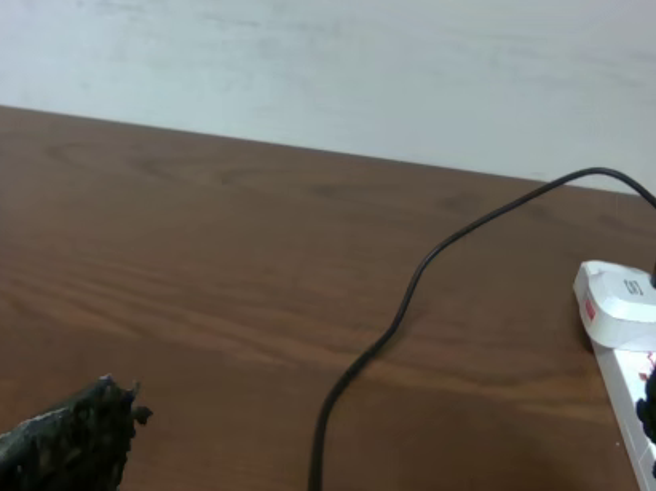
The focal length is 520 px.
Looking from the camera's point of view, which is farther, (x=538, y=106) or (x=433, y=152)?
(x=433, y=152)

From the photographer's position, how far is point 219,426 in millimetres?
294

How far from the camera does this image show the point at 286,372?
1.076ft

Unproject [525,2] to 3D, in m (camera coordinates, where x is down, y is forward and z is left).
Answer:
(-0.240, 0.486, -0.195)

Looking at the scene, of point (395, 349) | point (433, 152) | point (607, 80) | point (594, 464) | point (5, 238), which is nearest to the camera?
point (594, 464)

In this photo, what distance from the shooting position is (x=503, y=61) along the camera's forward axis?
20.45 inches

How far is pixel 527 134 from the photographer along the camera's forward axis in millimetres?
552

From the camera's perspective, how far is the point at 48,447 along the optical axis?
7.4 centimetres

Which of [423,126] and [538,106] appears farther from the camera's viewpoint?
[423,126]

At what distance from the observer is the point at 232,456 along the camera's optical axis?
27.9 centimetres

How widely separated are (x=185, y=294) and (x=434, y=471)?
0.215 m

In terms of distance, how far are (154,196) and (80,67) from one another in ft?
0.827

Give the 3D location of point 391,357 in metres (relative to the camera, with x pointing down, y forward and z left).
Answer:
(0.073, 0.339, -0.042)

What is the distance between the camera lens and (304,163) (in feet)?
1.932

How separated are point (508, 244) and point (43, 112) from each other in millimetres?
600

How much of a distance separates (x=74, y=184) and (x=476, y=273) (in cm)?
39.6

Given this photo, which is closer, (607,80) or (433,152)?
(607,80)

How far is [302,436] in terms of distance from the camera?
28.9cm

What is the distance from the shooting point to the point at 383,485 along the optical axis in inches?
10.42

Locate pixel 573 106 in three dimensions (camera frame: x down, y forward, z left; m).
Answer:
(-0.148, 0.525, -0.262)

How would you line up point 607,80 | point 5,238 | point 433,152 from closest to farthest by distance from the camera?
point 5,238
point 607,80
point 433,152

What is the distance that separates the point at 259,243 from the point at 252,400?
169 millimetres

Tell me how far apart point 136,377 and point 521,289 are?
284 mm
